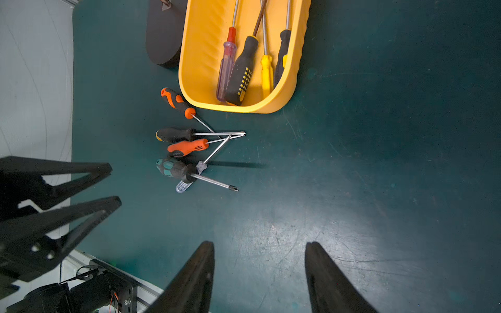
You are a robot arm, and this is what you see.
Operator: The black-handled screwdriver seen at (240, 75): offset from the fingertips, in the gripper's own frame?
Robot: Using the gripper's own axes, the move from the fingertips to the black-handled screwdriver seen at (240, 75) is 1.8cm to the left, 6.9cm up and 21.3cm forward.
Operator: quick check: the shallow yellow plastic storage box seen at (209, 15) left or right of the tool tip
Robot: I'm going with left.
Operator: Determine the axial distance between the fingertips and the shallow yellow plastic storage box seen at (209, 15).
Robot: 26.1cm in the pointing direction.
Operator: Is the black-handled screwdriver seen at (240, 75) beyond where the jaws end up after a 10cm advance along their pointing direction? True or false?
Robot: True.
